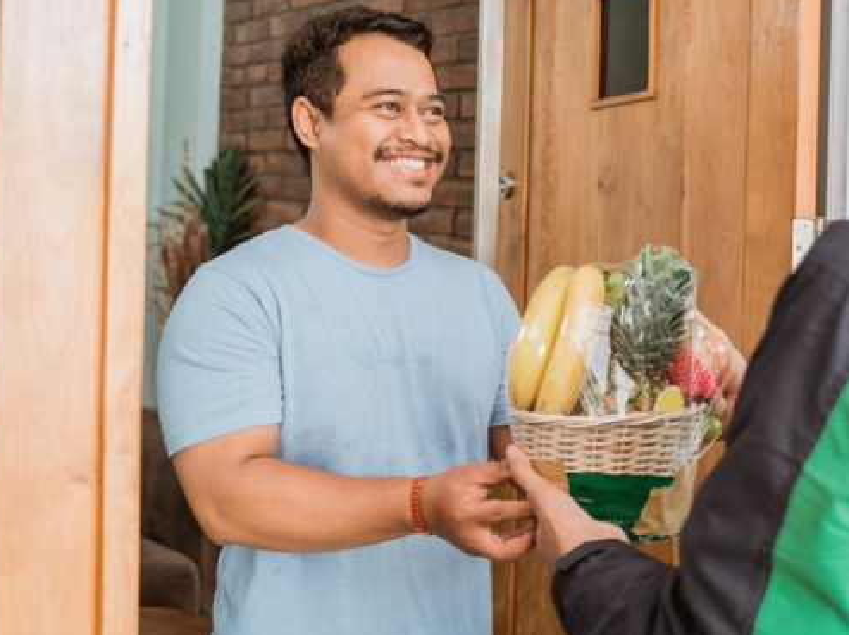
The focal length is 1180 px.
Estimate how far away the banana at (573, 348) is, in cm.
124.5
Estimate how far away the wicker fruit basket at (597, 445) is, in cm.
121.0
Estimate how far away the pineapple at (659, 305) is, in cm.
127.6
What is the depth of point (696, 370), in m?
1.291
